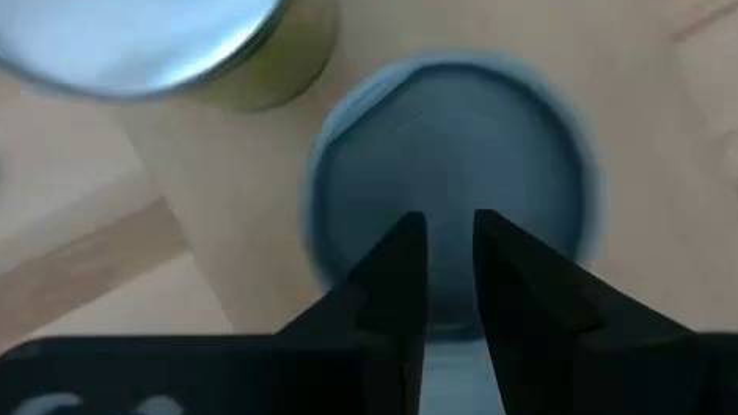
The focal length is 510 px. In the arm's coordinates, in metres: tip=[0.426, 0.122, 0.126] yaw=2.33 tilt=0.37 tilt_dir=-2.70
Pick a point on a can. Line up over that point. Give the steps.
Can: at (525, 156)
Going straight down, the gripper lands at: (441, 227)
Error right in the picture ≈ 0.019 m
Error up in the picture ≈ 0.016 m
Picture right, in the arm's axes = (cos(yaw), sin(yaw)) = (cos(2.33), sin(2.33)) = (-0.688, 0.725)
Picture up, in the arm's axes = (-sin(yaw), cos(yaw)) = (-0.725, -0.688)
Move = error right * picture right + error up * picture up = 0.019 * (-0.688, 0.725) + 0.016 * (-0.725, -0.688) = (-0.025, 0.003) m
Target = tip + move = (0.426, 0.122) + (-0.025, 0.003) = (0.401, 0.125) m
Distance to move = sqrt((-0.025)^2 + 0.003^2) = 0.025 m
Lined up before the move (within 0.02 m)? 0.025 >= 0.02, so no
